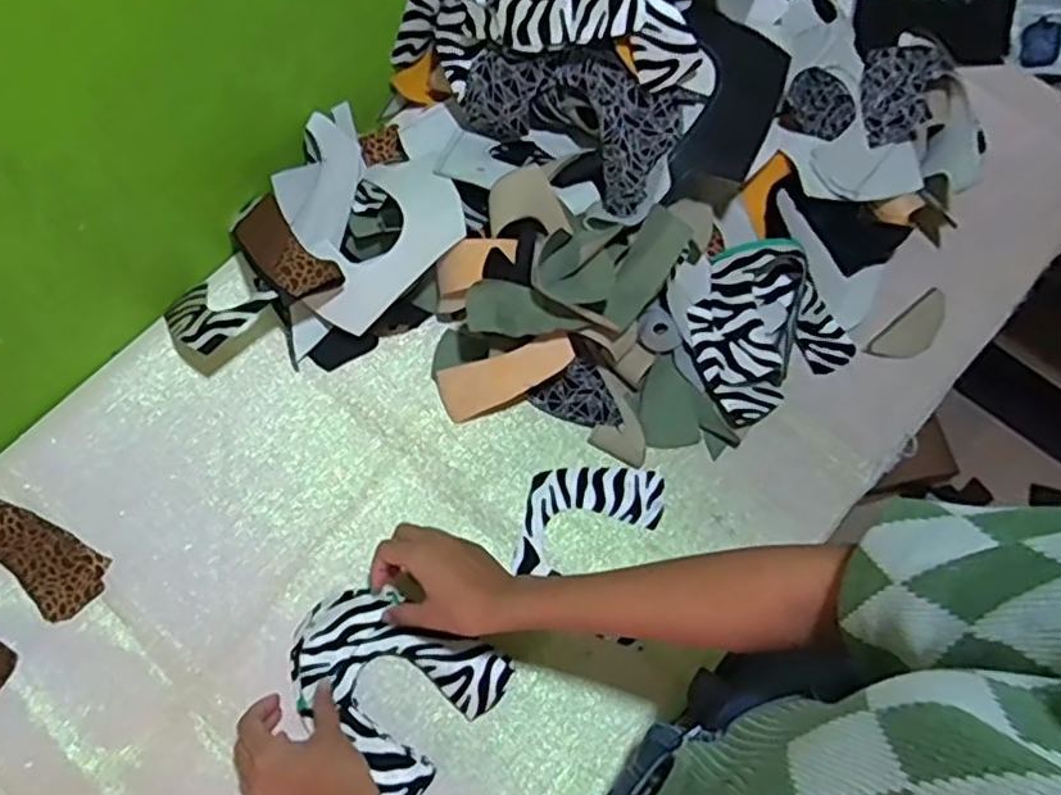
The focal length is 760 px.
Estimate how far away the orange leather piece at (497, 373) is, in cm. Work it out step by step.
Edges: (440, 399), (575, 354)
Real span ≈ 13.1 cm
Apparent span = √((575 − 440)² + (399 − 354)²) = 142 px
Distance = focal length × real span ÷ apparent span = 760 × 13.1 ÷ 142 = 70.1 cm
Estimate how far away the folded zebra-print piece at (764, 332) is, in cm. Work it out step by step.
Edges: (707, 264), (781, 401)
Real span ≈ 14.8 cm
Apparent span = √((781 − 707)² + (401 − 264)²) = 156 px
Distance = focal length × real span ÷ apparent span = 760 × 14.8 ÷ 156 = 72.1 cm
